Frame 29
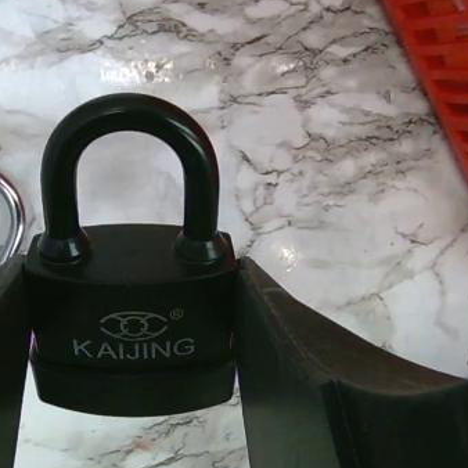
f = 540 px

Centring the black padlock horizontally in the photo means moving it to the right.
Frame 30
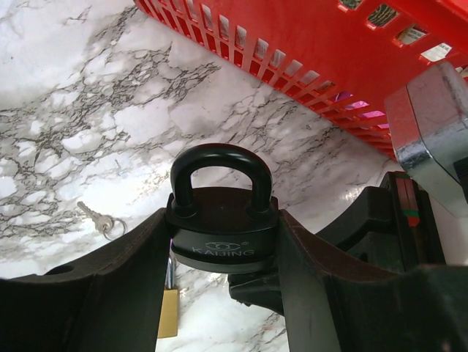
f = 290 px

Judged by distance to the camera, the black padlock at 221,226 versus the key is closer.
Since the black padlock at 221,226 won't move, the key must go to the right in the image to meet it.
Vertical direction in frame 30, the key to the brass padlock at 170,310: down.
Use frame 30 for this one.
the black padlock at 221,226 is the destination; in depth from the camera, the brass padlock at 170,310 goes closer
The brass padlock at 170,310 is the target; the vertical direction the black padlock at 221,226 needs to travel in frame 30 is down.
